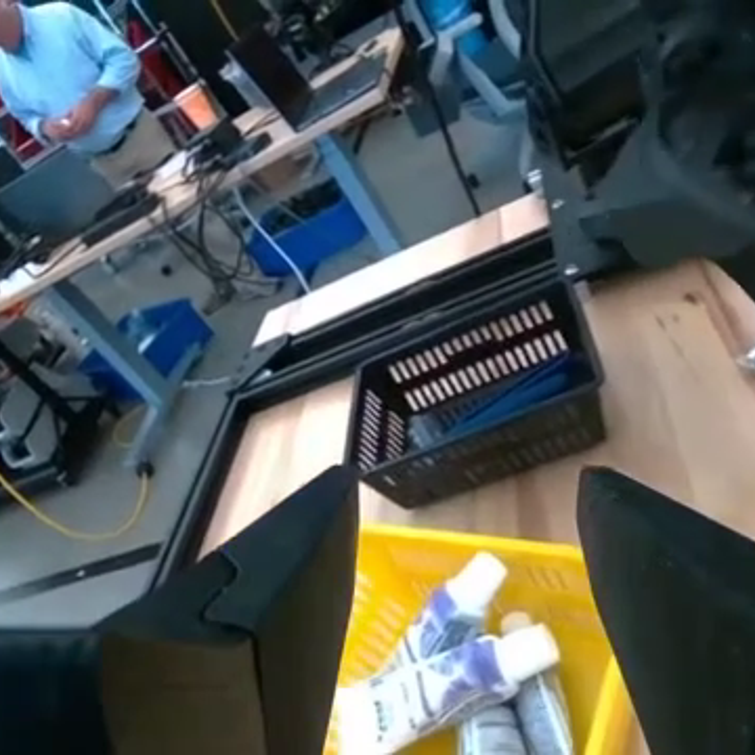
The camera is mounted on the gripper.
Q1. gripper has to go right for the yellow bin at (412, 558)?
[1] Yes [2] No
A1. [2] No

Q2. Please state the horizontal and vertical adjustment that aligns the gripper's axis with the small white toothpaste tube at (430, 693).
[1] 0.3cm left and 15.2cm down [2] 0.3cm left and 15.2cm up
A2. [1] 0.3cm left and 15.2cm down

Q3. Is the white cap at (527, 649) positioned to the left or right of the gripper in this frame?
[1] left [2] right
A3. [2] right

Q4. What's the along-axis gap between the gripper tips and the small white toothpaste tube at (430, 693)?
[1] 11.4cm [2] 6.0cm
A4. [1] 11.4cm

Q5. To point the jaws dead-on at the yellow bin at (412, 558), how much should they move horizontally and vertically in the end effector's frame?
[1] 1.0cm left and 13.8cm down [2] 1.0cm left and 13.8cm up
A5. [1] 1.0cm left and 13.8cm down

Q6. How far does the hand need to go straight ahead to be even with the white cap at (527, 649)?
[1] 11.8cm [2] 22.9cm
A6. [1] 11.8cm

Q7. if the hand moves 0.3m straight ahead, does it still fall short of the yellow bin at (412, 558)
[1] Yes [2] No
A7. [2] No

